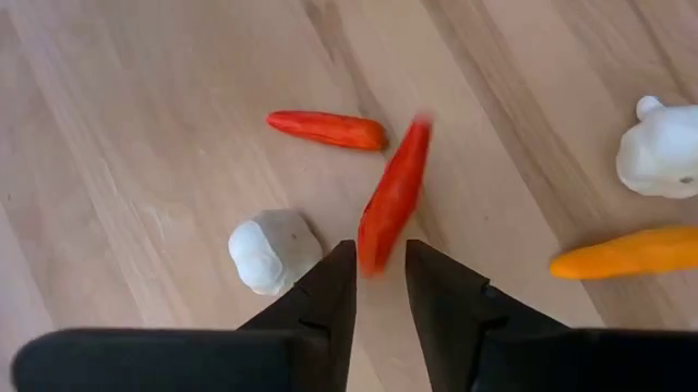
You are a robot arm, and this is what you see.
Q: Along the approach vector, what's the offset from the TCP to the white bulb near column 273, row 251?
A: Moving straight along its axis, the tool tip reaches the level of the white bulb near column 273, row 251 after 2.2 cm.
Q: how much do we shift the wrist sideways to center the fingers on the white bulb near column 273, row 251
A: To line the gripper up with the white bulb near column 273, row 251, it needs to move 4.0 cm left.
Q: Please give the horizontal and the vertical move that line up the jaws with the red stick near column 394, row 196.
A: Before approaching the red stick near column 394, row 196, the arm must first move 0.7 cm right and 0.7 cm up.
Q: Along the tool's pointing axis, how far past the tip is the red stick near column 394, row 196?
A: The approach-axis offset between the TCP and the red stick near column 394, row 196 is 4.0 cm.
